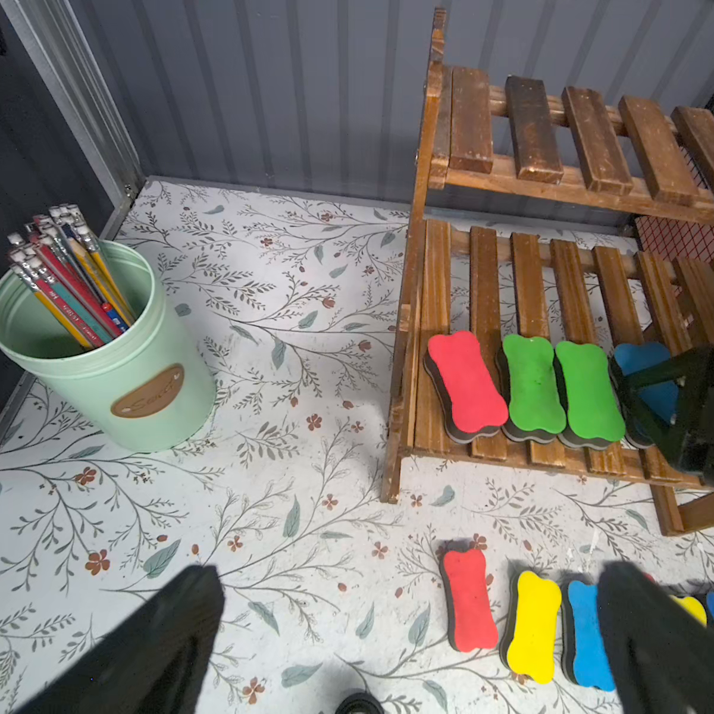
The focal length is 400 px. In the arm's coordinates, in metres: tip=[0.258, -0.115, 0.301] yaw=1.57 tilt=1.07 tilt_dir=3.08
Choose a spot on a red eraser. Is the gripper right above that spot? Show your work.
Red eraser: pixel (472, 633)
Where the gripper would land: (365, 628)
Gap right in the image: about 0.086 m
Gap up in the image: about -0.004 m
Image right, in the arm's axes = (cos(yaw), sin(yaw)) = (cos(1.57), sin(1.57)) = (0.001, 1.000)
Image up, in the arm's axes = (-sin(yaw), cos(yaw)) = (-1.000, 0.001)
Move = gap right * image right + gap up * image up = 0.086 * (0.001, 1.000) + (-0.004) * (-1.000, 0.001) = (0.004, 0.086) m
Goal = tip + move = (0.258, -0.115) + (0.004, 0.086) = (0.262, -0.029) m
Distance to move = sqrt(0.004^2 + 0.086^2) = 0.086 m
Lined up (within 0.02 m)? 0.086 >= 0.02, so no
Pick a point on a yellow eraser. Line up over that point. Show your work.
Yellow eraser: pixel (540, 596)
Where the gripper would land: (365, 628)
Gap right in the image: about 0.148 m
Gap up in the image: about 0.021 m
Image right, in the arm's axes = (cos(yaw), sin(yaw)) = (cos(1.57), sin(1.57)) = (0.001, 1.000)
Image up, in the arm's axes = (-sin(yaw), cos(yaw)) = (-1.000, 0.001)
Move = gap right * image right + gap up * image up = 0.148 * (0.001, 1.000) + 0.021 * (-1.000, 0.001) = (-0.021, 0.148) m
Goal = tip + move = (0.258, -0.115) + (-0.021, 0.148) = (0.237, 0.033) m
Distance to move = sqrt((-0.021)^2 + 0.148^2) = 0.149 m
Lined up before the move (within 0.02 m)? 0.149 >= 0.02, so no
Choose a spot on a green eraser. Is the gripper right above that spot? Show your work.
Green eraser: pixel (595, 425)
Where the gripper would land: (365, 628)
Gap right in the image: about 0.140 m
Gap up in the image: about 0.100 m
Image right, in the arm's axes = (cos(yaw), sin(yaw)) = (cos(1.57), sin(1.57)) = (0.001, 1.000)
Image up, in the arm's axes = (-sin(yaw), cos(yaw)) = (-1.000, 0.001)
Move = gap right * image right + gap up * image up = 0.140 * (0.001, 1.000) + 0.100 * (-1.000, 0.001) = (-0.100, 0.140) m
Goal = tip + move = (0.258, -0.115) + (-0.100, 0.140) = (0.158, 0.025) m
Distance to move = sqrt((-0.100)^2 + 0.140^2) = 0.172 m
Lined up (within 0.02 m)? 0.172 >= 0.02, so no
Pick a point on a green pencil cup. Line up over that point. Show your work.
Green pencil cup: pixel (139, 385)
Where the gripper would land: (365, 628)
Gap right in the image: about -0.183 m
Gap up in the image: about 0.144 m
Image right, in the arm's axes = (cos(yaw), sin(yaw)) = (cos(1.57), sin(1.57)) = (0.001, 1.000)
Image up, in the arm's axes = (-sin(yaw), cos(yaw)) = (-1.000, 0.001)
Move = gap right * image right + gap up * image up = -0.183 * (0.001, 1.000) + 0.144 * (-1.000, 0.001) = (-0.144, -0.183) m
Goal = tip + move = (0.258, -0.115) + (-0.144, -0.183) = (0.114, -0.298) m
Distance to move = sqrt((-0.144)^2 + (-0.183)^2) = 0.233 m
Lined up before the move (within 0.02 m)? 0.233 >= 0.02, so no
